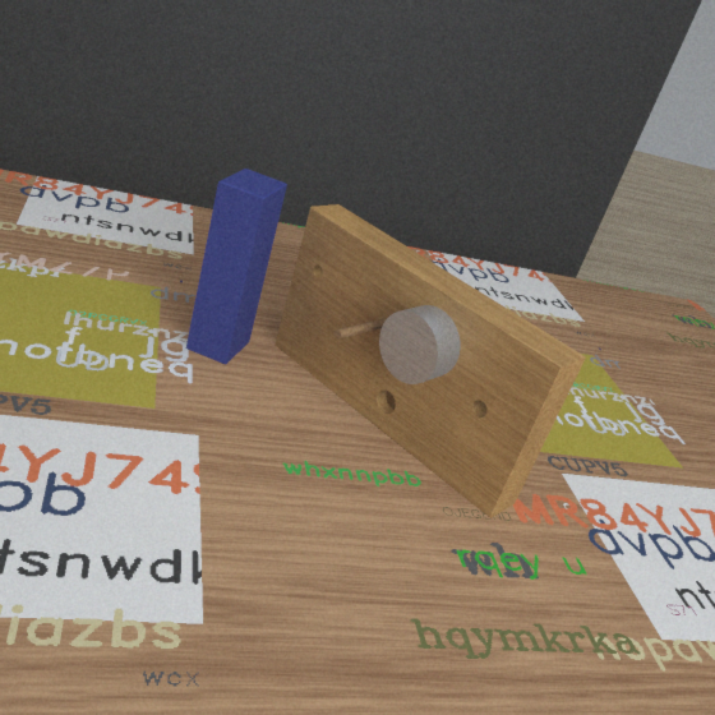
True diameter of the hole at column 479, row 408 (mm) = 9 mm
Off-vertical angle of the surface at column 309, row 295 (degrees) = 0 degrees
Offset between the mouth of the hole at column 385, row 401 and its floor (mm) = 8 mm
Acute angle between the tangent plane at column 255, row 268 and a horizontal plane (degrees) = 90 degrees
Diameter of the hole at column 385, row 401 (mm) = 14 mm
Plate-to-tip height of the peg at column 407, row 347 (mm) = 19 mm
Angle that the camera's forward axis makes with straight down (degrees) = 61 degrees
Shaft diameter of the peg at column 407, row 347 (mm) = 37 mm
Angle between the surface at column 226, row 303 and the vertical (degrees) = 0 degrees
